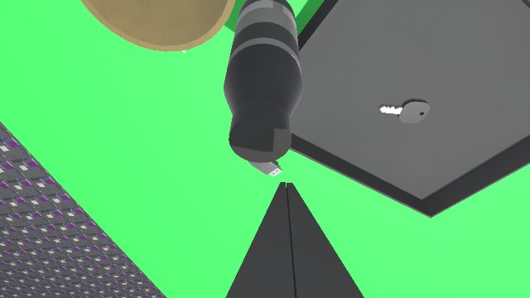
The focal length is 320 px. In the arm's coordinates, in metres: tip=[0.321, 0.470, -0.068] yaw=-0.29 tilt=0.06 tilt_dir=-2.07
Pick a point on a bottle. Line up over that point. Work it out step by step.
Bottle: pixel (263, 80)
Spot straight below the gripper: (284, 153)
Offset right in the image ≈ -0.012 m
Offset up in the image ≈ 0.025 m
Image right, in the arm's axes = (cos(yaw), sin(yaw)) = (cos(-0.29), sin(-0.29)) = (0.958, -0.286)
Image up, in the arm's axes = (-sin(yaw), cos(yaw)) = (0.286, 0.958)
Move = offset right × image right + offset up × image up = -0.012 × (0.958, -0.286) + 0.025 × (0.286, 0.958) = (-0.004, 0.027) m
Target = tip + move = (0.321, 0.470) + (-0.004, 0.027) = (0.317, 0.497) m
Length of the move = √((-0.004)² + 0.027²) = 0.027 m
Already lined up (within 0.02 m)? 0.027 ≥ 0.02, so no
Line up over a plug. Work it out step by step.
Plug: pixel (267, 167)
Spot straight below the gripper: (284, 153)
Offset right in the image ≈ -0.007 m
Offset up in the image ≈ -0.151 m
Image right, in the arm's axes = (cos(yaw), sin(yaw)) = (cos(-0.29), sin(-0.29)) = (0.958, -0.286)
Image up, in the arm's axes = (-sin(yaw), cos(yaw)) = (0.286, 0.958)
Move = offset right × image right + offset up × image up = -0.007 × (0.958, -0.286) + (-0.151) × (0.286, 0.958) = (-0.050, -0.143) m
Target = tip + move = (0.321, 0.470) + (-0.050, -0.143) = (0.271, 0.327) m
Length of the move = √((-0.050)² + (-0.143)²) = 0.151 m
Already lined up (within 0.02 m)? 0.151 ≥ 0.02, so no
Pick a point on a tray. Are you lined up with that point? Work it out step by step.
Tray: pixel (419, 63)
Spot straight below the gripper: (284, 153)
Offset right in the image ≈ 0.117 m
Offset up in the image ≈ -0.022 m, after correcting for the viewing angle (in raw pixels, the point is above the landing spot)
Image right, in the arm's axes = (cos(yaw), sin(yaw)) = (cos(-0.29), sin(-0.29)) = (0.958, -0.286)
Image up, in the arm's axes = (-sin(yaw), cos(yaw)) = (0.286, 0.958)
Move = offset right × image right + offset up × image up = 0.117 × (0.958, -0.286) + (-0.022) × (0.286, 0.958) = (0.106, -0.055) m
Target = tip + move = (0.321, 0.470) + (0.106, -0.055) = (0.427, 0.415) m
Length of the move = √(0.106² + (-0.055)²) = 0.119 m
Lined up (within 0.02 m)? 0.119 ≥ 0.02, so no
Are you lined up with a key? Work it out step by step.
Key: pixel (409, 111)
Spot straight below the gripper: (284, 153)
Offset right in the image ≈ 0.124 m
Offset up in the image ≈ -0.068 m, after correcting for the viewing angle (in raw pixels, the point is above the landing spot)
Image right, in the arm's axes = (cos(yaw), sin(yaw)) = (cos(-0.29), sin(-0.29)) = (0.958, -0.286)
Image up, in the arm's axes = (-sin(yaw), cos(yaw)) = (0.286, 0.958)
Move = offset right × image right + offset up × image up = 0.124 × (0.958, -0.286) + (-0.068) × (0.286, 0.958) = (0.099, -0.101) m
Target = tip + move = (0.321, 0.470) + (0.099, -0.101) = (0.420, 0.369) m
Length of the move = √(0.099² + (-0.101)²) = 0.141 m
Lined up (within 0.02 m)? 0.141 ≥ 0.02, so no
